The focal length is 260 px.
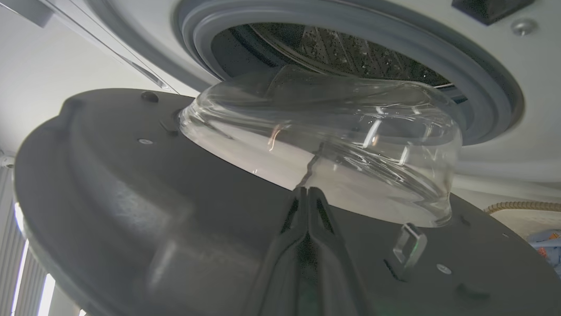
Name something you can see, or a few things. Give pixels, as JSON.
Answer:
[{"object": "glass bowl", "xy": [332, 142]}]

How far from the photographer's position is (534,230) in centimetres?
37.8

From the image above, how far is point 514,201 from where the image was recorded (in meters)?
0.361

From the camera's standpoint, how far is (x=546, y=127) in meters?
0.165

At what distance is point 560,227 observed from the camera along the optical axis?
1.145 ft

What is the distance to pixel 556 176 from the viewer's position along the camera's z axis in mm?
247

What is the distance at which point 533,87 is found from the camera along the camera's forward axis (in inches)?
5.01

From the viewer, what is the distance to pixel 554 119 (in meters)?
0.151
